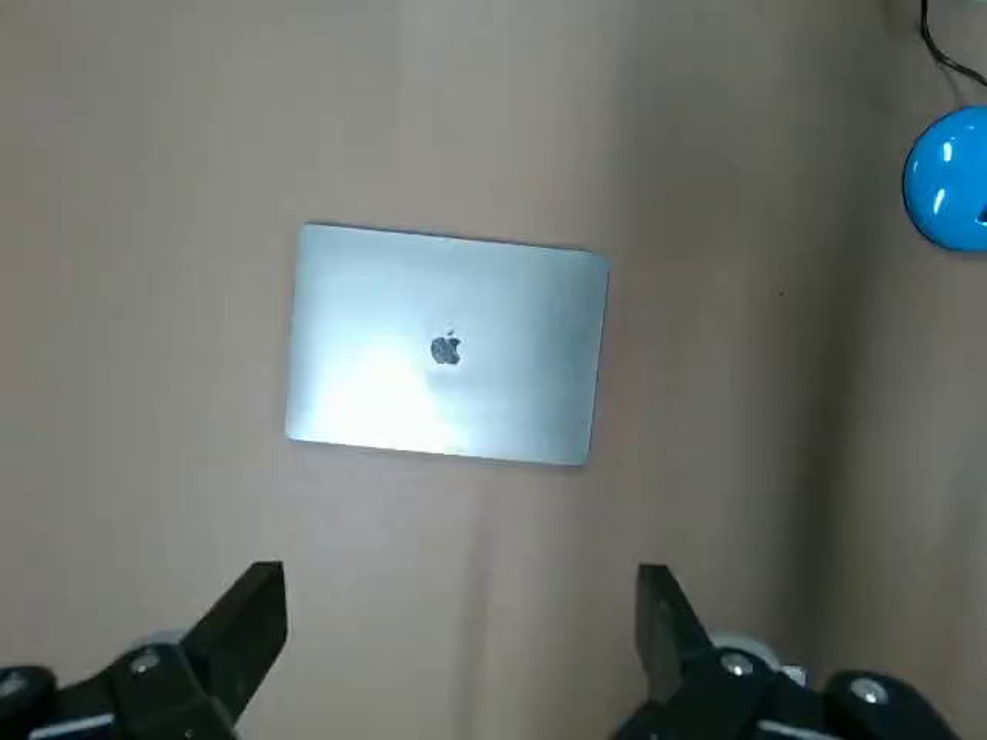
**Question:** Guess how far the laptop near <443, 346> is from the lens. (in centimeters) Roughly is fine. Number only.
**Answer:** 60

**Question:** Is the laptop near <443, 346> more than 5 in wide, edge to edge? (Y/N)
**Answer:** Y

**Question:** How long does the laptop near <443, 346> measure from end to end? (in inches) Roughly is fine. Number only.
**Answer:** 12

